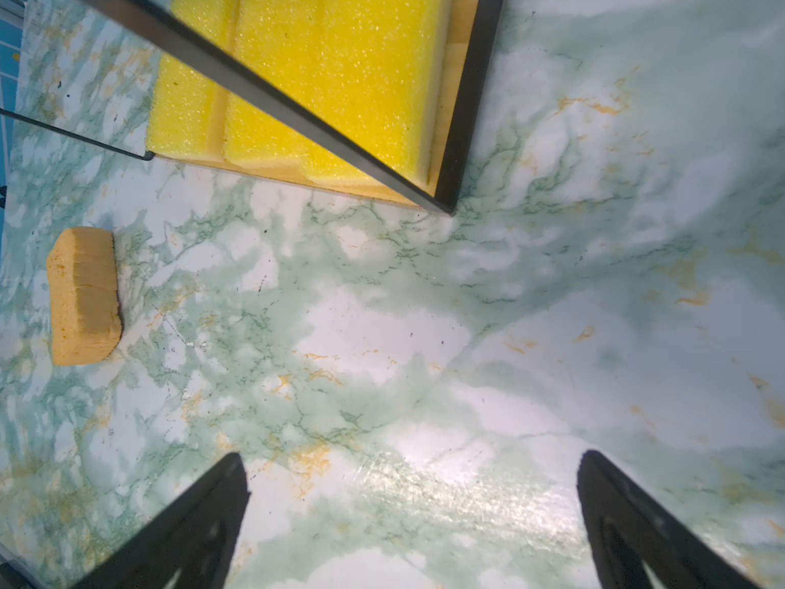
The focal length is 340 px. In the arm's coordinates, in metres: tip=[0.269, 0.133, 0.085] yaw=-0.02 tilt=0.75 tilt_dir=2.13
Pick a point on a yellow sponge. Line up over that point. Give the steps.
Yellow sponge: pixel (86, 327)
Going straight down, the gripper lands at: (479, 410)
Offset right in the picture ≈ -0.339 m
Offset up in the picture ≈ 0.035 m
Picture right, in the arm's axes = (cos(yaw), sin(yaw)) = (cos(-0.02), sin(-0.02)) = (1.000, -0.020)
Picture up, in the arm's axes = (-sin(yaw), cos(yaw)) = (0.020, 1.000)
Move = offset right × picture right + offset up × picture up = -0.339 × (1.000, -0.020) + 0.035 × (0.020, 1.000) = (-0.338, 0.042) m
Goal = tip + move = (0.269, 0.133) + (-0.338, 0.042) = (-0.069, 0.175) m
Distance to move = √((-0.338)² + 0.042²) = 0.341 m
Lined up to begin with (within 0.02 m)? 0.341 ≥ 0.02, so no
